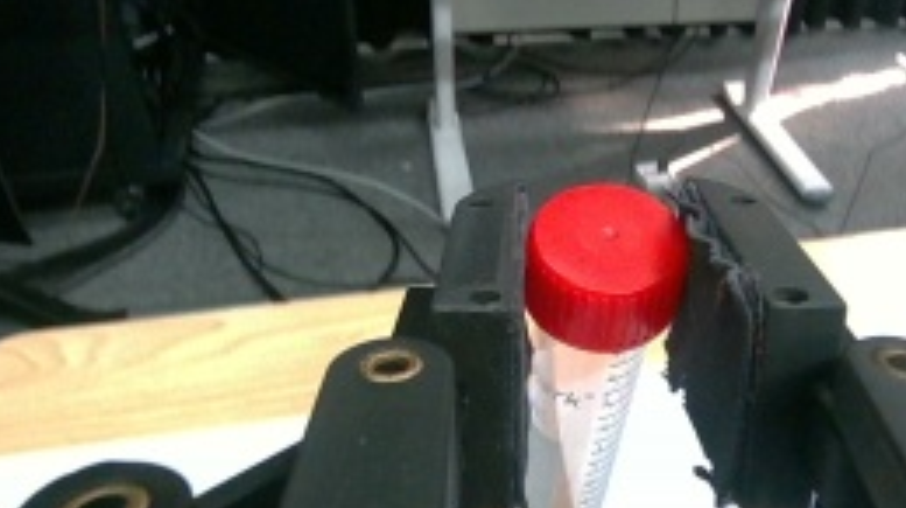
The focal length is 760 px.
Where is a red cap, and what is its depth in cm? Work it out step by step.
Pixel: (606, 239)
Edges: (599, 347), (614, 187)
Size in the image = sqrt((614 - 599)**2 + (347 - 187)**2) = 161 px
Actual size ~ 1.9 cm
Distance = focal length * actual size / size in the image = 760 * 1.9 / 161 = 9.0 cm
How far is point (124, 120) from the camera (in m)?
1.28
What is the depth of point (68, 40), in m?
1.16
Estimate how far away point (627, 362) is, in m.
0.09
